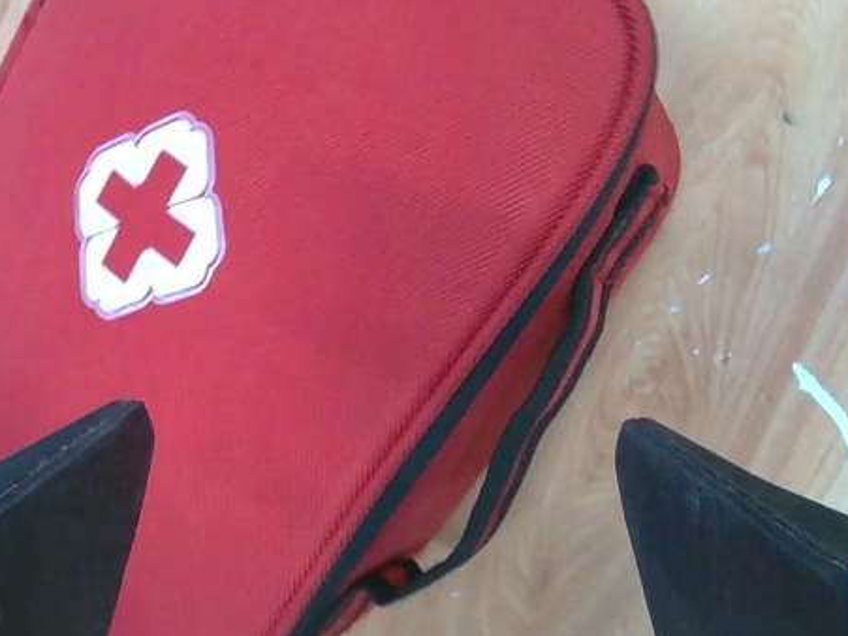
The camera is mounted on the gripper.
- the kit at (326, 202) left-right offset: 17mm to the left
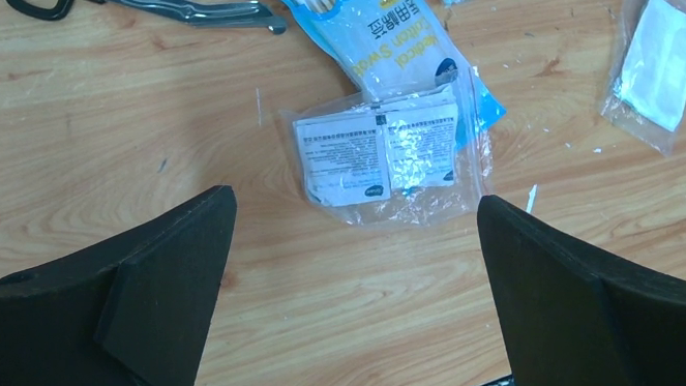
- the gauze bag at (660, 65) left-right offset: 226mm to the right
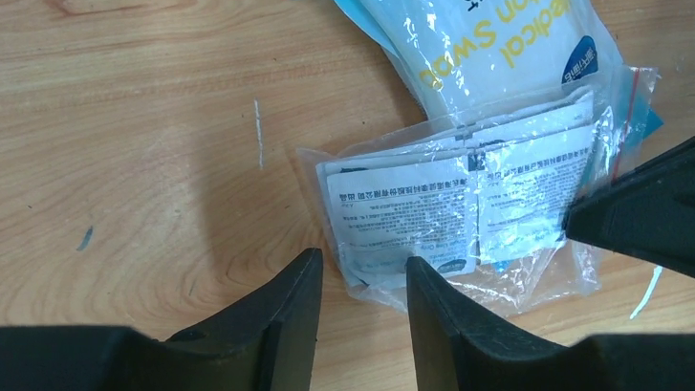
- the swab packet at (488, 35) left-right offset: 39mm to the right
